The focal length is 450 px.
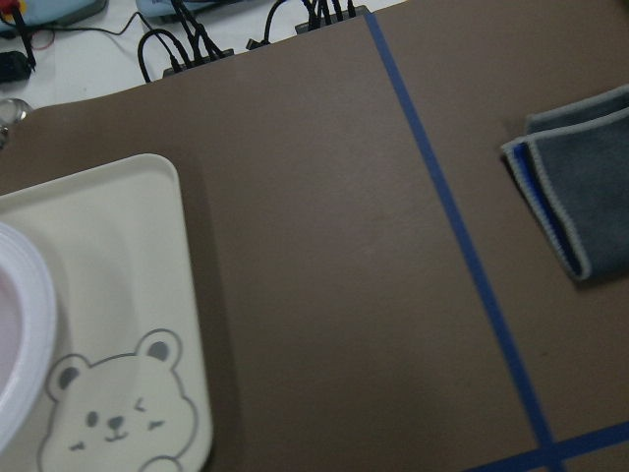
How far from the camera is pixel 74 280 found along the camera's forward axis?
0.369 metres

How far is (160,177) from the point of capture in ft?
1.304

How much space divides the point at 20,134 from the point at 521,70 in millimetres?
468

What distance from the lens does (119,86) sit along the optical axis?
595mm

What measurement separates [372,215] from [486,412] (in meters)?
0.159

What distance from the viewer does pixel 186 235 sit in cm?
37.1

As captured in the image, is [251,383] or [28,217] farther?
[28,217]

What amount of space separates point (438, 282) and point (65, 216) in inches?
12.51

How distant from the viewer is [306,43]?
1.434ft

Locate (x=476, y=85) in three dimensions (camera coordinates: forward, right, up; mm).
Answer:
(393, 139, 129)

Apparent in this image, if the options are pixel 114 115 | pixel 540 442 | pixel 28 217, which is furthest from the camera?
pixel 114 115

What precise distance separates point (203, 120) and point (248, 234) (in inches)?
4.97

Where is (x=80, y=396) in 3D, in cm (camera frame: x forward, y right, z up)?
(33.1, -17.2, -11.9)

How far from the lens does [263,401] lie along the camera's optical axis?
31.5 cm

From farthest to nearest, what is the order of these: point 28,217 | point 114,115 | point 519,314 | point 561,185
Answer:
1. point 114,115
2. point 28,217
3. point 561,185
4. point 519,314

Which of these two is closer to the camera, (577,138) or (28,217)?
(577,138)

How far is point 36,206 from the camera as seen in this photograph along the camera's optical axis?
15.89 inches

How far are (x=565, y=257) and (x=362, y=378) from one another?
16.7cm

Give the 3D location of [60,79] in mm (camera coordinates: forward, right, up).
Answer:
(616, -347, 211)

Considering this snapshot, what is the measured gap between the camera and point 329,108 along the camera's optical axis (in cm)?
40.4

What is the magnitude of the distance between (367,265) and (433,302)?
55mm

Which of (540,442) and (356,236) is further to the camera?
(356,236)

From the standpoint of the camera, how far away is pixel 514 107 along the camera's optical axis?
1.244 ft
